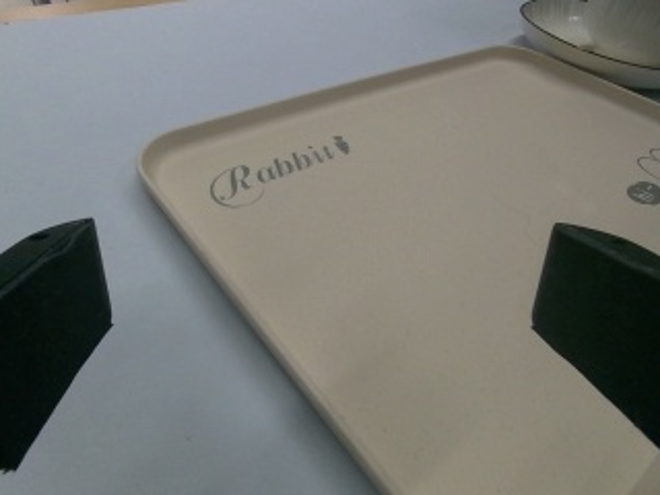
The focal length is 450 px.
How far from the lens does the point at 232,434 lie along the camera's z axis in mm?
148

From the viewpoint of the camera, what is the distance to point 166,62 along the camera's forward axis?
13.24 inches

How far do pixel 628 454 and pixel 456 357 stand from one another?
64 millimetres

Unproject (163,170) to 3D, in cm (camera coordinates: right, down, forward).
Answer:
(-9.1, -4.2, 23.7)

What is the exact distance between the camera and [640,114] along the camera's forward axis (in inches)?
14.70

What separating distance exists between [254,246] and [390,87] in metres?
0.201

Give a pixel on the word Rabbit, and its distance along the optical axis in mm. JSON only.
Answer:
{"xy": [273, 174], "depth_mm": 250}

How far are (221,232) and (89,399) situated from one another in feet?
0.309

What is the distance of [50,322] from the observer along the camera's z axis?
0.070m

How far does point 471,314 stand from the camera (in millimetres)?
201

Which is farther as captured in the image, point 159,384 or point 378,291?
point 378,291

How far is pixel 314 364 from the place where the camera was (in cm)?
17.1

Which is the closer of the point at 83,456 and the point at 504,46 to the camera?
the point at 83,456

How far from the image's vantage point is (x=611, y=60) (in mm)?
376

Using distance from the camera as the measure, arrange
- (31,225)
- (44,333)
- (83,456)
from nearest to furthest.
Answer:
(44,333) < (83,456) < (31,225)

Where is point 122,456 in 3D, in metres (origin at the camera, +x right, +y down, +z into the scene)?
(-0.066, 0.067, 0.136)

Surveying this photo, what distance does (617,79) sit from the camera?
39.0cm

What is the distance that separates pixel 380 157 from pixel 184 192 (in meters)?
0.121
